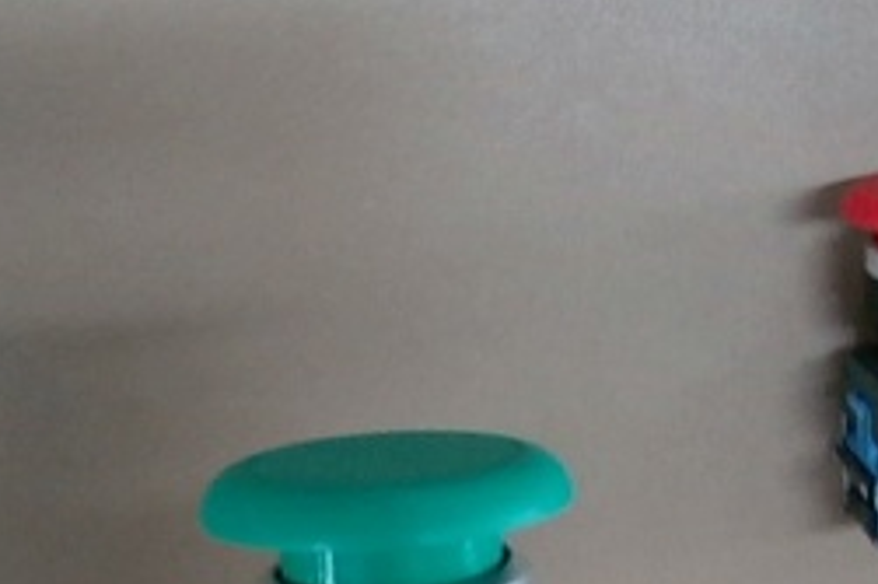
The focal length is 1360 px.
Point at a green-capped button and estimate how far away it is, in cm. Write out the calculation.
Position in the image: (390, 515)
Edge pixels: (201, 517), (550, 517)
Apparent size = 550 - 201 = 349 px
Actual size ≈ 3.6 cm
Distance = focal length · actual size / apparent size = 1360 · 3.6 / 349 = 14.0 cm
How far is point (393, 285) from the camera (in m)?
0.28
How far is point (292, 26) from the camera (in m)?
0.27
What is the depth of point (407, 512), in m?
0.13
